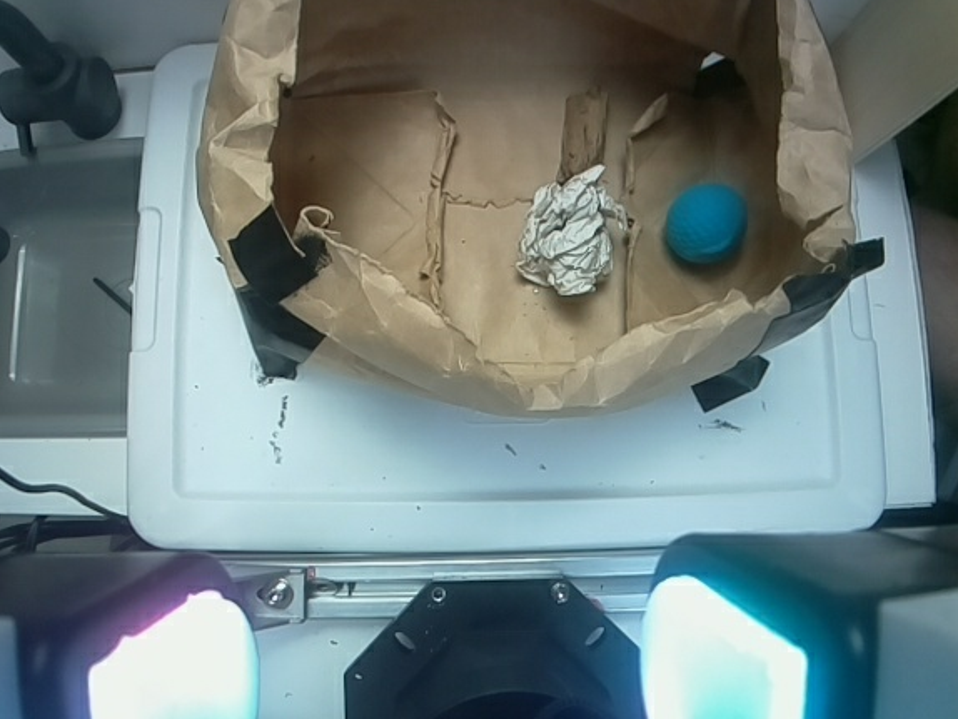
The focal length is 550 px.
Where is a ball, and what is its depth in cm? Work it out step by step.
Pixel: (706, 221)
Endpoints: (705, 184), (705, 266)
Span in pixels = 266 − 184 = 82 px
Actual span ≈ 4.2 cm
Distance = focal length × actual span / span in pixels = 550 × 4.2 / 82 = 28.2 cm
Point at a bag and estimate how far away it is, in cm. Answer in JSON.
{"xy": [421, 319], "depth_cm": 17.9}
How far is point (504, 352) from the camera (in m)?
0.294
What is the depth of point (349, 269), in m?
0.176
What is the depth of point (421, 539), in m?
0.287
